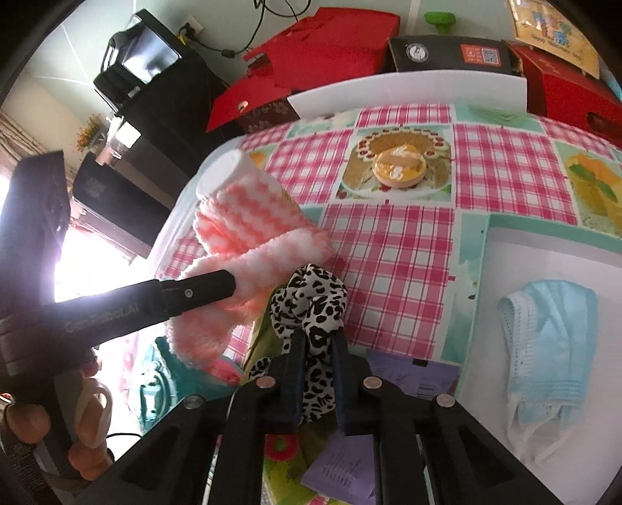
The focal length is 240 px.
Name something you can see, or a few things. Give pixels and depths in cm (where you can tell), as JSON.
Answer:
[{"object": "bottle", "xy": [221, 170], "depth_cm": 15.8}, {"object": "blue face mask", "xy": [552, 341]}, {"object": "round orange tin", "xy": [398, 167], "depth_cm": 19.0}]

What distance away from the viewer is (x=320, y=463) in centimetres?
10.8

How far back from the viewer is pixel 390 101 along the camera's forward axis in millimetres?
285

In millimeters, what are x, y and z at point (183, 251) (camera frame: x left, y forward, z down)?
(201, 324, -33)

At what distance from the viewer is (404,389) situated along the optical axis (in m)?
0.124

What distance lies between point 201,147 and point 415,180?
0.637 metres

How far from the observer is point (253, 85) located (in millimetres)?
423

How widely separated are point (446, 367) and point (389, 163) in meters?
0.175

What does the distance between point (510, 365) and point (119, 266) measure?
2.633 metres

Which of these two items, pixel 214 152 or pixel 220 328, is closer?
pixel 220 328

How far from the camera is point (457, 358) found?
12.6 cm

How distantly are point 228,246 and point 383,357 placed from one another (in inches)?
5.50

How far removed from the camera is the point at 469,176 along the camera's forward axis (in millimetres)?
170

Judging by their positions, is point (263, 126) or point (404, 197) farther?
point (263, 126)

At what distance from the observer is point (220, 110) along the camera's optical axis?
1.603ft

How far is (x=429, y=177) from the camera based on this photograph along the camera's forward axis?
19.0 centimetres

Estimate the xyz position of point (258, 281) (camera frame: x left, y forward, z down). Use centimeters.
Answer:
(3.7, 15.3, 0.5)
